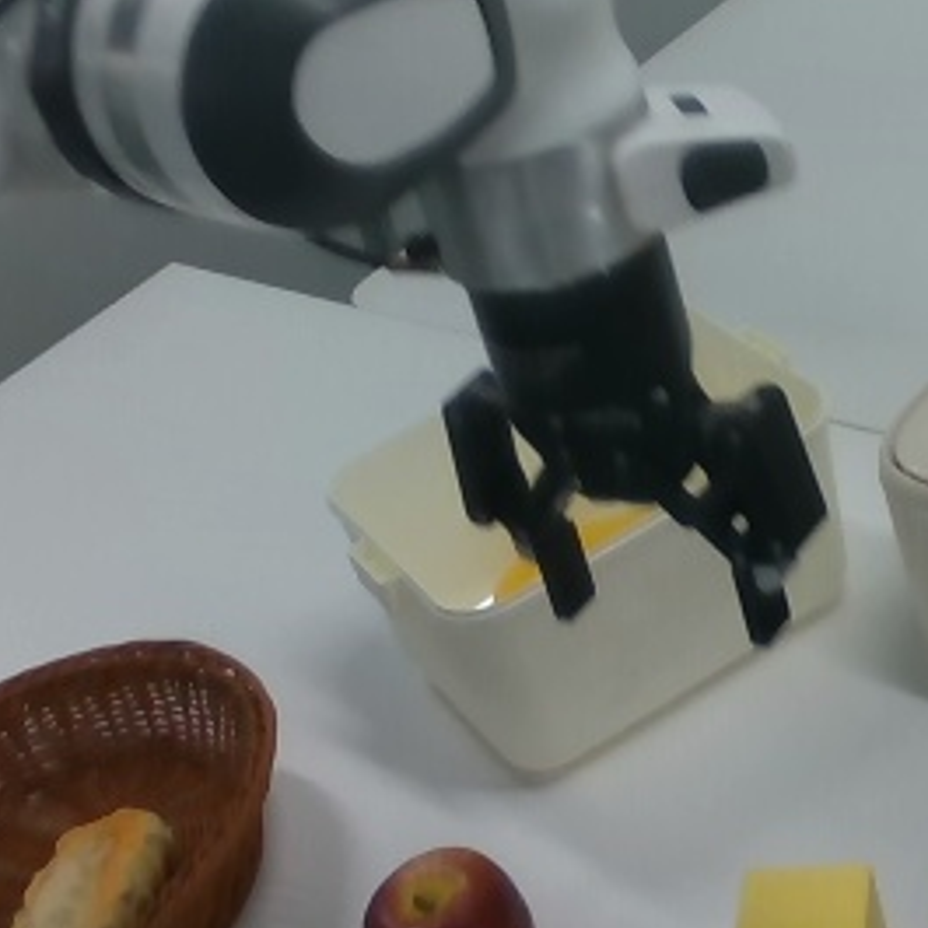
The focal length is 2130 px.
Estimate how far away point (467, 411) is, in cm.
81.4
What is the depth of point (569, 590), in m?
0.85
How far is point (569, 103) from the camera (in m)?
0.70
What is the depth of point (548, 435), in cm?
80.1
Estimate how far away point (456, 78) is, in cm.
65.0
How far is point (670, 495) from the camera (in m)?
0.78
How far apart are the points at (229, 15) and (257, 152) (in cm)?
4.0
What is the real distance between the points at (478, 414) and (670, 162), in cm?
14.9
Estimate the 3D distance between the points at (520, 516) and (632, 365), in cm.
11.1
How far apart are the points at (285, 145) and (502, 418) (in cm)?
21.8
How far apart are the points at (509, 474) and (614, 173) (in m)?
0.18
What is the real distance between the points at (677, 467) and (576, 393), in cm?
5.3
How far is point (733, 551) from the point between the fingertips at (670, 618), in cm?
6.7
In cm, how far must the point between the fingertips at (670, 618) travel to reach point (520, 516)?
7.2
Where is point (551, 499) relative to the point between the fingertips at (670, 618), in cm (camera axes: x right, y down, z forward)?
-4.5, -4.9, -2.8
